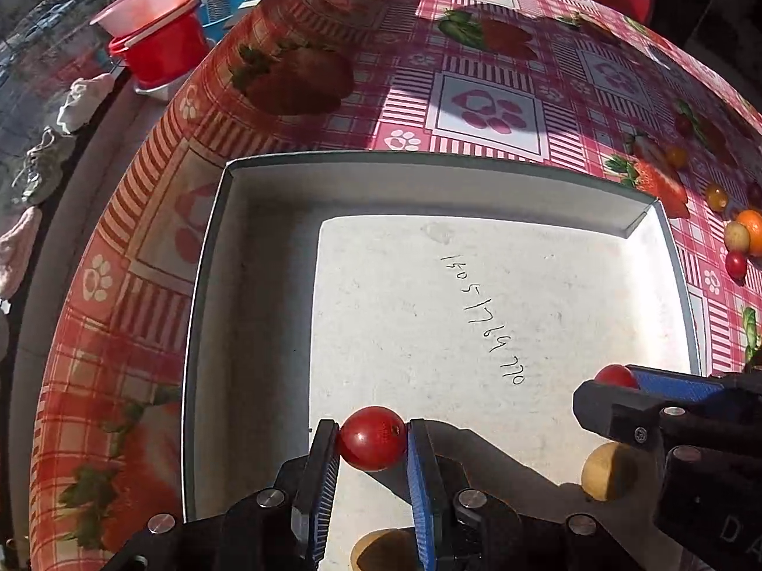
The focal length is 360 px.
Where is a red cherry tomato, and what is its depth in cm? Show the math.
Location: (372, 438)
Edge pixels: (338, 439), (406, 439)
Apparent size = 406 − 338 = 68 px
Actual size ≈ 2.2 cm
Distance = focal length × actual size / apparent size = 360 × 2.2 / 68 = 11.6 cm
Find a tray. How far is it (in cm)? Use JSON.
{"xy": [252, 313], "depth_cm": 14.9}
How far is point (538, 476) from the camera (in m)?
0.134
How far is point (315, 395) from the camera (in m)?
0.142
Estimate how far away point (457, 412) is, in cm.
14.1
